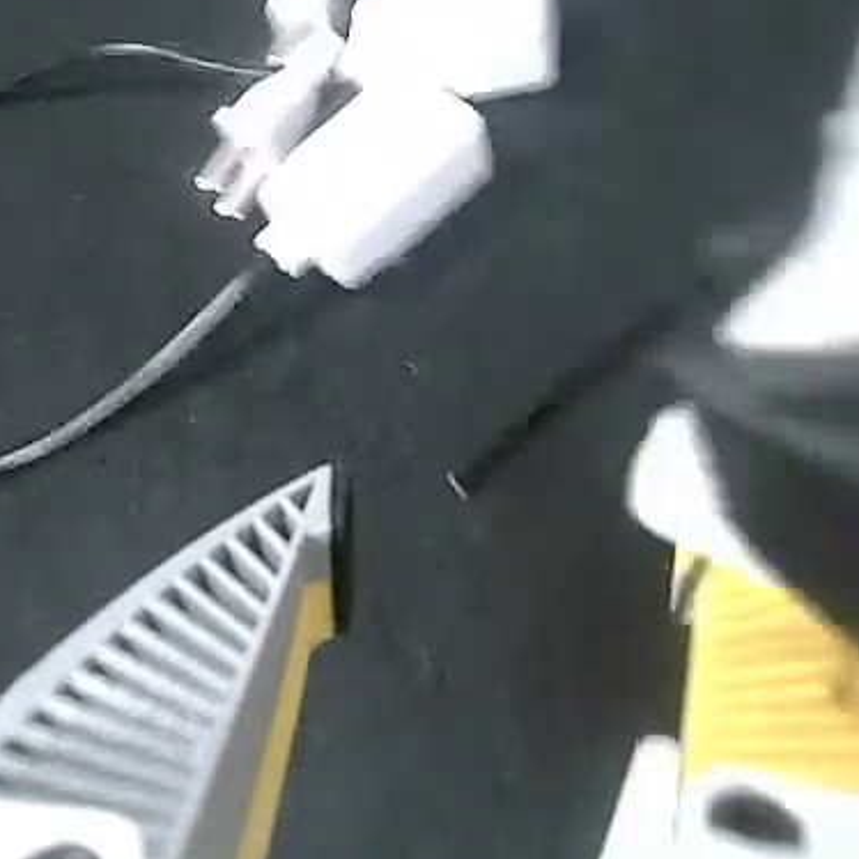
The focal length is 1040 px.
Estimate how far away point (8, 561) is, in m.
0.238
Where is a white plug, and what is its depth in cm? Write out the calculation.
Position in the image: (380, 175)
Endpoints: (278, 263), (466, 101)
Apparent span = √((466 − 278)² + (263 − 101)²) = 248 px
Physical span ≈ 6.2 cm
Distance from the camera = focal length × physical span / apparent span = 1040 × 6.2 / 248 = 26.0 cm
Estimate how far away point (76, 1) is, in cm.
35.3
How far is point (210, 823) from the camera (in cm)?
8.1
